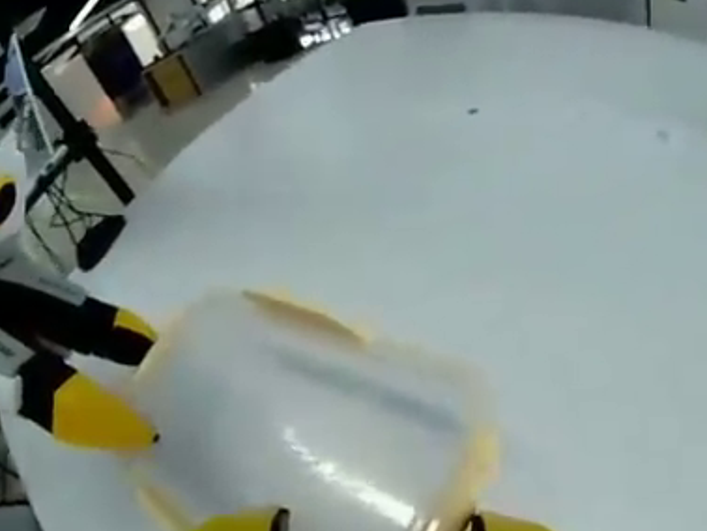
Prompt: Let me know whether the point at (300, 275) is farther from the camera than 14 centimeters. Return a boolean.
Response: true

Prompt: What's the z-distance of the point at (214, 30) from the camera? Reply in plain English.
Response: The distance between the camera and the point at (214, 30) comes out to 421.3 centimeters.

Prompt: Is the point at (393, 223) nearer than 13 centimeters to the camera or not? Return a boolean.
Response: false

Prompt: Next, the distance between the point at (569, 49) and the point at (300, 275). Reply in plain English.
Response: Going straight from the point at (569, 49) to the point at (300, 275) covers 56.7 centimeters.

Prompt: how far away is the point at (214, 118) from the camera in this shot
Reply in plain English.
Response: The z-distance from the camera to the point at (214, 118) is 343.5 centimeters.

Prompt: How far does the camera sit from the point at (522, 103)? Reply in plain English.
Response: Relative to the camera, the point at (522, 103) sits at a depth of 39.7 centimeters.

